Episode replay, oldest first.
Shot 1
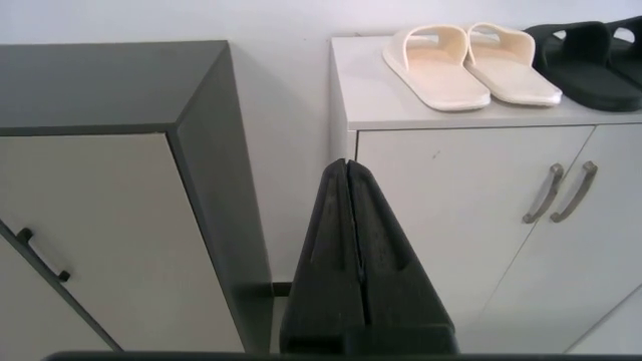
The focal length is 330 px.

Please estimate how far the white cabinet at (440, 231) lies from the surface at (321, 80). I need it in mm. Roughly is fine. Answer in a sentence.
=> Going straight from the white cabinet at (440, 231) to the surface at (321, 80) covers 329 mm.
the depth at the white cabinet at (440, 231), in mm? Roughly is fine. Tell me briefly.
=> The white cabinet at (440, 231) sits 411 mm from the camera.
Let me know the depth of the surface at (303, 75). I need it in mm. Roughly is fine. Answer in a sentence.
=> The surface at (303, 75) lies at roughly 568 mm from the camera.
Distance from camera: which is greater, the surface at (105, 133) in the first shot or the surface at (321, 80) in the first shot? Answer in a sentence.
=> Checking the surface at (105, 133) in the first shot against the surface at (321, 80) in the first shot, the farther from the camera turns out to be the surface at (321, 80) in the first shot.
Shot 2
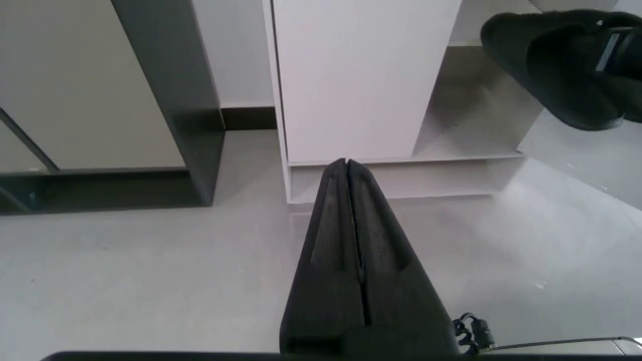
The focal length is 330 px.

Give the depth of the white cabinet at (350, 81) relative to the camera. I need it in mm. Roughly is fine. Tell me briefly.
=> The depth of the white cabinet at (350, 81) is 493 mm.
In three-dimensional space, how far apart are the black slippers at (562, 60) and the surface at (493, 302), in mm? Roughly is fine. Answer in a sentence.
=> From the black slippers at (562, 60) to the surface at (493, 302) it is 420 mm.
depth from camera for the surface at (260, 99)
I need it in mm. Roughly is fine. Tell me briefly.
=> The surface at (260, 99) is at a depth of 813 mm.
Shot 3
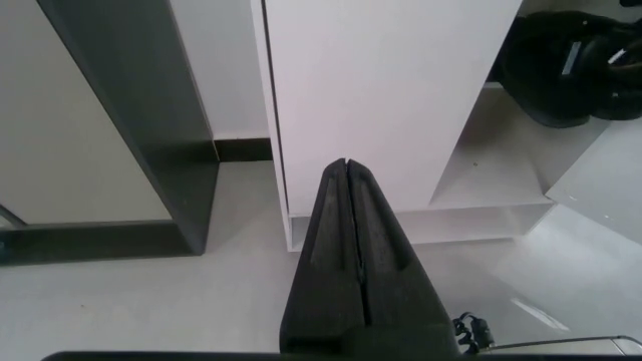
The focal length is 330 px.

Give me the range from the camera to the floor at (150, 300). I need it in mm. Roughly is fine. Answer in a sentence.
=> The z-distance from the camera to the floor at (150, 300) is 591 mm.
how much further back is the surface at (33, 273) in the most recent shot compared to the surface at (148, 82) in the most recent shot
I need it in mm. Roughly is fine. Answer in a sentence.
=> The offset in depth of the surface at (33, 273) in the most recent shot relative to the surface at (148, 82) in the most recent shot is 165 mm.
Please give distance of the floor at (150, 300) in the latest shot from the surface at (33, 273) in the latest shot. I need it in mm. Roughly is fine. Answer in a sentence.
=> A straight line from the floor at (150, 300) in the latest shot to the surface at (33, 273) in the latest shot would be 245 mm long.
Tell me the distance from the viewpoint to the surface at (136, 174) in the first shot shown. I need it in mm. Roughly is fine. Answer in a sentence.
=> From where the picture was taken, the surface at (136, 174) in the first shot shown is about 366 mm away.
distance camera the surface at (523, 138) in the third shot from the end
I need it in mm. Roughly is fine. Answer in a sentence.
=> Relative to the camera, the surface at (523, 138) in the third shot from the end sits at a depth of 324 mm.
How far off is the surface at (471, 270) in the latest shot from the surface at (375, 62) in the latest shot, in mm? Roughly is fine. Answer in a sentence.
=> The real-world distance between the surface at (375, 62) in the latest shot and the surface at (471, 270) in the latest shot is approximately 478 mm.
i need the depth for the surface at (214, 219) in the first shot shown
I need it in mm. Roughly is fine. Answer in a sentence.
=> Seen from the camera, the surface at (214, 219) in the first shot shown lies at a depth of 458 mm.
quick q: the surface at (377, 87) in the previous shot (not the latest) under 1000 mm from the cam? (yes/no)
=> yes
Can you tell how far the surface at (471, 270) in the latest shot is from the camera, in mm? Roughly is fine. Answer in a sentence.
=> From the lens, the surface at (471, 270) in the latest shot is about 635 mm away.
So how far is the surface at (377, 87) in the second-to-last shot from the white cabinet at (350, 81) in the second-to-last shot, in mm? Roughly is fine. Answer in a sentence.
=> The distance of the surface at (377, 87) in the second-to-last shot from the white cabinet at (350, 81) in the second-to-last shot is about 45 mm.
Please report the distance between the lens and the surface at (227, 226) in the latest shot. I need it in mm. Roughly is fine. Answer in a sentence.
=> The surface at (227, 226) in the latest shot appears at a camera distance of 687 mm.
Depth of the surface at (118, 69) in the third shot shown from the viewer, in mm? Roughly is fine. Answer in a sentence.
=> The camera is separated from the surface at (118, 69) in the third shot shown by 378 mm.
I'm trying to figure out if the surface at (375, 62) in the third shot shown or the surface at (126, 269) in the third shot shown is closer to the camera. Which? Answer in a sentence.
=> Looking at the surface at (375, 62) in the third shot shown and the surface at (126, 269) in the third shot shown, what sits nearer the lens is the surface at (375, 62) in the third shot shown.
